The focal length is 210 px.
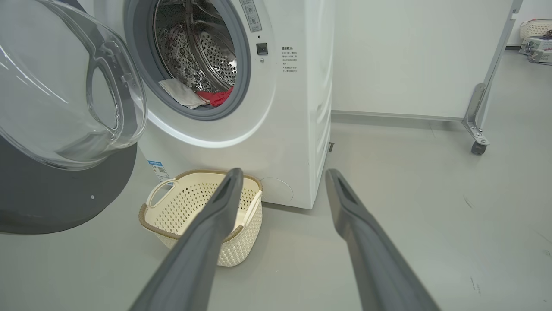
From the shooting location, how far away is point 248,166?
0.584m

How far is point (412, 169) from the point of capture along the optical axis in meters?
0.722

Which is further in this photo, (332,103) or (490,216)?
(332,103)

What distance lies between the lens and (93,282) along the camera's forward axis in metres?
0.519

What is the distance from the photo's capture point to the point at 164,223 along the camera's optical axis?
22.41 inches

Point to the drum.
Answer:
(207, 61)

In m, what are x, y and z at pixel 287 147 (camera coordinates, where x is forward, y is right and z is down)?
(0.506, 0.026, -0.062)

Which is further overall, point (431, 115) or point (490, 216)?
point (431, 115)

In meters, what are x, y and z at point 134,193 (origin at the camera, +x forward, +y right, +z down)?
(0.812, -0.551, 0.080)

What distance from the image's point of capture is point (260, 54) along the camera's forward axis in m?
0.419

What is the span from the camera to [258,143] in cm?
52.5

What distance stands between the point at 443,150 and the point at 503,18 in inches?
18.88

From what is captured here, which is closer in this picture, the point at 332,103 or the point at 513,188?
the point at 513,188

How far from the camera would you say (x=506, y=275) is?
40.7 centimetres

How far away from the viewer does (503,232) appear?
48.5cm

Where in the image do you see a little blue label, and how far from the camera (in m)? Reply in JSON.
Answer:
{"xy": [157, 168], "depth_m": 0.726}

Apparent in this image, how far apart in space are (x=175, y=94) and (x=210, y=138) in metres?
0.154

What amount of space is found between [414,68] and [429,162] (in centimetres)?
38.2

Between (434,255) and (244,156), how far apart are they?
0.506m
